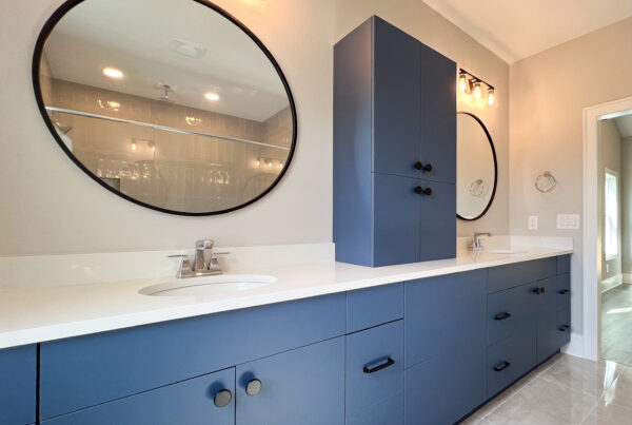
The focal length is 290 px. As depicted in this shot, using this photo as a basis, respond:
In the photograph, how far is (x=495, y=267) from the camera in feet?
5.32

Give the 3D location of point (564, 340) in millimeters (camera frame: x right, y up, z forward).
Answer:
(1925, -989, 2275)

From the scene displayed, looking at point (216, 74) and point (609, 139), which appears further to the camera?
point (609, 139)

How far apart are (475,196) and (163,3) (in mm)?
2387

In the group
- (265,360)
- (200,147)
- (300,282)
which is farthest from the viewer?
(200,147)

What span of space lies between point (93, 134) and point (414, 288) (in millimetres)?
1365

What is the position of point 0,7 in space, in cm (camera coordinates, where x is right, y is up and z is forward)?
(-100, 65, 93)

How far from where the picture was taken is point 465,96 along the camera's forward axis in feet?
7.74

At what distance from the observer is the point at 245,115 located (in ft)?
4.51

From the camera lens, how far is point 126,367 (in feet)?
2.23

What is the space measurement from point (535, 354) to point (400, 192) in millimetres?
1558

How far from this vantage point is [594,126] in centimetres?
231

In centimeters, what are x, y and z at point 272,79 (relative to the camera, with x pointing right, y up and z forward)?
(-22, 66, 145)

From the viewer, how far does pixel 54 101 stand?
38.9 inches

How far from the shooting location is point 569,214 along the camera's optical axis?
2.41m

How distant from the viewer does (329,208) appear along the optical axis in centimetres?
164

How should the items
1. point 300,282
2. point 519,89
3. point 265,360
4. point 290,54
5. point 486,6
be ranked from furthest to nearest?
point 519,89 > point 486,6 > point 290,54 > point 300,282 > point 265,360

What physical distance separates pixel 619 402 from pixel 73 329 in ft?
8.72

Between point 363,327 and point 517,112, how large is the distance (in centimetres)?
275

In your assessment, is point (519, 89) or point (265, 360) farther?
point (519, 89)

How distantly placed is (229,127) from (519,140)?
8.85 ft

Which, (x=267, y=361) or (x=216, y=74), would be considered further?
(x=216, y=74)

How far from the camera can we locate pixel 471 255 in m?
1.91
